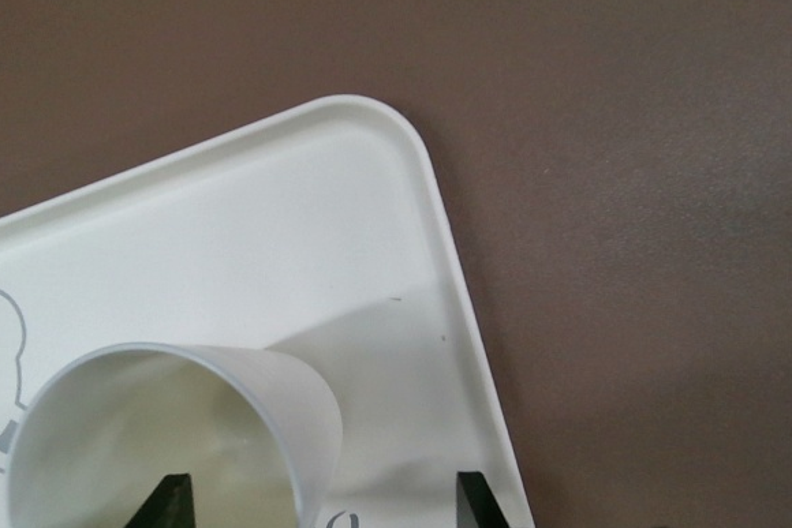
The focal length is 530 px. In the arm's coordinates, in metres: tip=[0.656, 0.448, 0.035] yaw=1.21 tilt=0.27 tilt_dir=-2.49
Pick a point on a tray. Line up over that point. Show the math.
Tray: pixel (292, 235)
Going straight down, the gripper lands at: (323, 487)
Offset right in the picture ≈ -0.020 m
Offset up in the picture ≈ 0.083 m
Picture right, in the arm's axes = (cos(yaw), sin(yaw)) = (cos(1.21), sin(1.21)) = (0.353, 0.936)
Picture up, in the arm's axes = (-sin(yaw), cos(yaw)) = (-0.936, 0.353)
Move = offset right * picture right + offset up * picture up = -0.020 * (0.353, 0.936) + 0.083 * (-0.936, 0.353) = (-0.085, 0.011) m
Goal = tip + move = (0.656, 0.448) + (-0.085, 0.011) = (0.571, 0.459) m
Length of the move = sqrt((-0.085)^2 + 0.011^2) = 0.086 m
Lined up already (within 0.02 m)? 0.086 >= 0.02, so no
